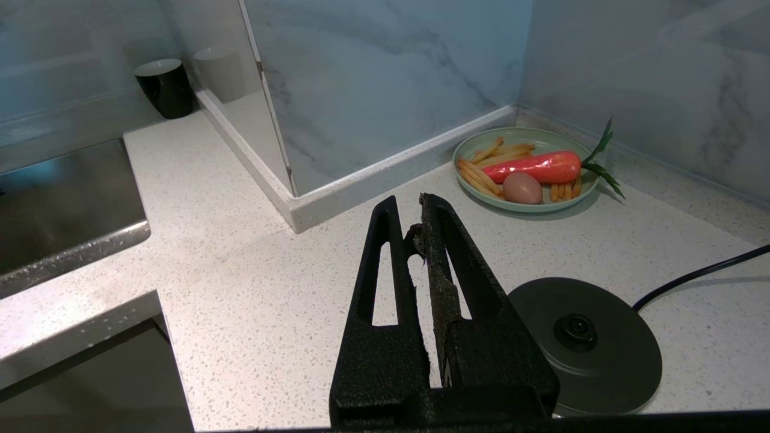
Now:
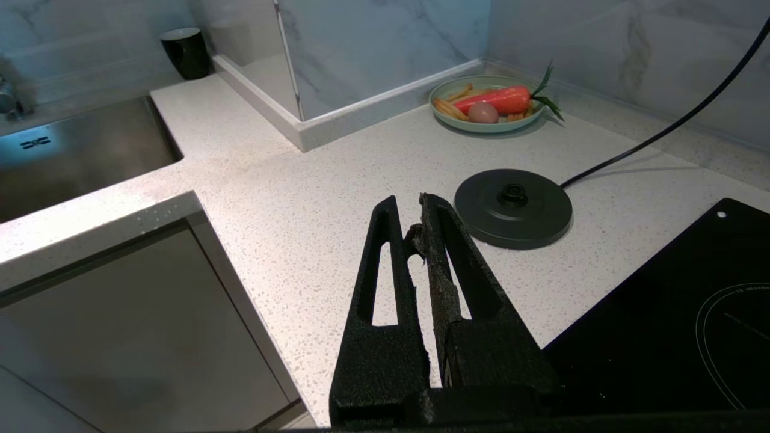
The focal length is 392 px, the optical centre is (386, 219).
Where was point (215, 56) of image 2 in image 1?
[199, 92]
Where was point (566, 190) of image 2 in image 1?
[642, 312]
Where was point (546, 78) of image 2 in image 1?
[602, 144]
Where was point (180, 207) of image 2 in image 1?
[140, 310]
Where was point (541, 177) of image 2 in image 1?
[606, 293]
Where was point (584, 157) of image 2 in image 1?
[658, 256]
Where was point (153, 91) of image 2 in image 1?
[126, 133]
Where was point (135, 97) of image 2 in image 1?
[106, 140]
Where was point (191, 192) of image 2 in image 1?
[153, 293]
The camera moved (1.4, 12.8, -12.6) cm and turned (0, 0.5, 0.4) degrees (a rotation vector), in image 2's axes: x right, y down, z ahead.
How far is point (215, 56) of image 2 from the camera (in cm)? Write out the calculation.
Same point in image 1: (199, 92)
Lens distortion: small
Without the rotation = (199, 92) rotated by (0, -0.5, -0.4) degrees = (194, 93)
Shift in y = 93 - 56 = 37 px
Pixels from centre = 93 - 219 = -126 px
Depth = (focal length * move down - pixels from centre * move ahead) / shift = (392 * 12.8 - (-126) * (-12.6)) / 37 = (5017.6 - 1587.6) / 37 = 3430 / 37 = 92.7 cm
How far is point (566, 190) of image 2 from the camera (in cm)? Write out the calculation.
Same point in image 1: (642, 312)
Lens distortion: small
Without the rotation = (642, 312) rotated by (0, -0.5, -0.4) degrees = (638, 310)
Shift in y = 310 - 190 = 120 px
Pixels from centre = 310 - 219 = 91 px
Depth = (focal length * move down - pixels from centre * move ahead) / shift = (392 * 12.8 - 91 * (-12.6)) / 120 = (5017.6 - (-1146.6)) / 120 = 6164.2 / 120 = 51.4 cm
